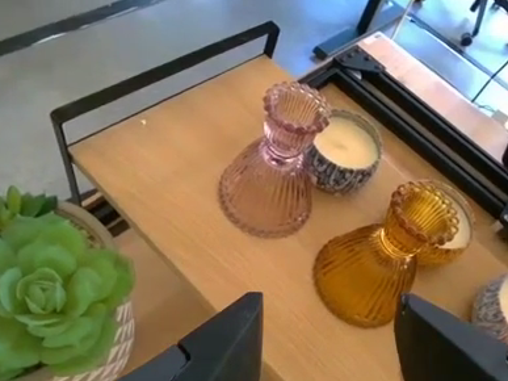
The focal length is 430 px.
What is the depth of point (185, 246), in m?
0.278
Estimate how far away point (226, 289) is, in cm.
27.1
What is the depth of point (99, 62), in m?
1.711
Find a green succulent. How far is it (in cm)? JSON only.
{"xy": [41, 285], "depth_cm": 23.7}
